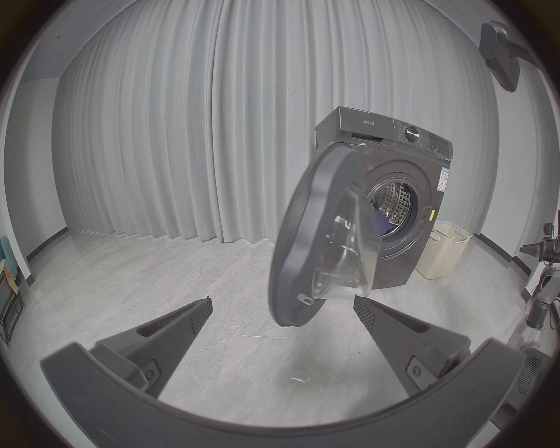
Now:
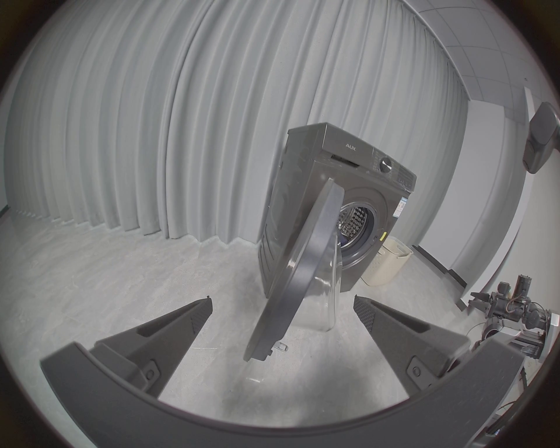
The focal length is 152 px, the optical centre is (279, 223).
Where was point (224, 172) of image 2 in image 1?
[266, 177]
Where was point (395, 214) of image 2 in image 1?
[439, 188]
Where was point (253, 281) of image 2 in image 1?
hidden
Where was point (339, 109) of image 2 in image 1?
[361, 98]
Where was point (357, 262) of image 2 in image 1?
[407, 248]
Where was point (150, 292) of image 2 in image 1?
[205, 286]
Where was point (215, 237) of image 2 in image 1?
[266, 239]
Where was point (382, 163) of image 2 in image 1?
[407, 132]
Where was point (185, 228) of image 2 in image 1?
[238, 233]
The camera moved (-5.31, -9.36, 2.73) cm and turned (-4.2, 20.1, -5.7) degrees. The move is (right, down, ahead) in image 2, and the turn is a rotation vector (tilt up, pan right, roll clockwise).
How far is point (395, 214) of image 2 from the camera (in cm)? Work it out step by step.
In image 1: (439, 188)
Lens distortion: too large to triangulate
Estimated depth ≈ 66.2 cm
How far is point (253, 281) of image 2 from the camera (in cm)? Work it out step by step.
In image 1: hidden, so can't triangulate
Estimated depth ≈ 86.1 cm
